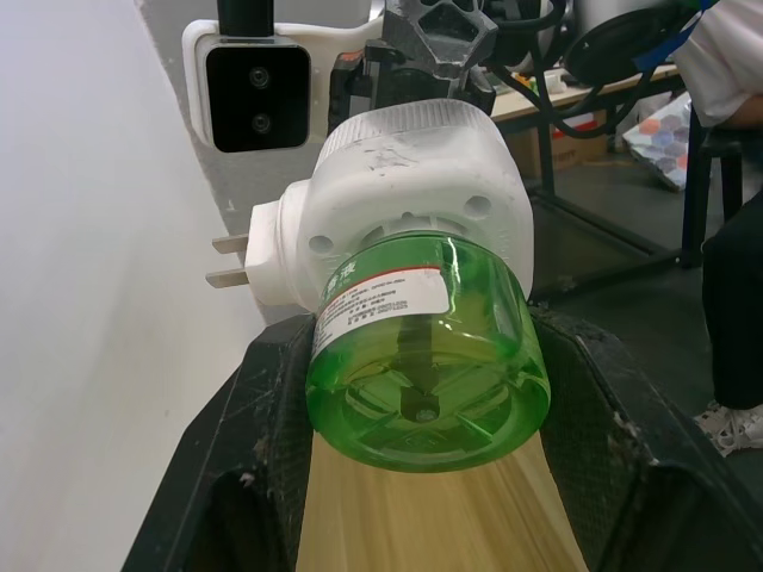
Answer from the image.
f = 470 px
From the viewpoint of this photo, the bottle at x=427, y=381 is 7.6 cm away.
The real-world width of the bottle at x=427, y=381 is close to 3.7 cm.
